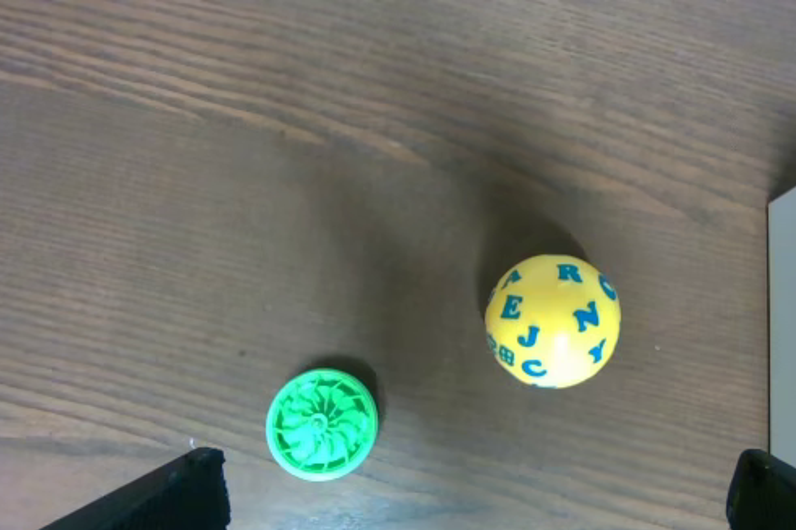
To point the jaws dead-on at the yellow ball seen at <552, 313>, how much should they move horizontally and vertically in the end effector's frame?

3.6 cm right, 3.8 cm down

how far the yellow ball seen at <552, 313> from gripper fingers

14.4 cm

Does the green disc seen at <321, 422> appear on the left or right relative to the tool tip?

left

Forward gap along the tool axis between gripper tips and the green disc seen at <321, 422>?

12.5 cm

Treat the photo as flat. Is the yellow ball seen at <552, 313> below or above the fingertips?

above

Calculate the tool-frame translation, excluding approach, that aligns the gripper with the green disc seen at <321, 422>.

7.0 cm left, 9.2 cm down

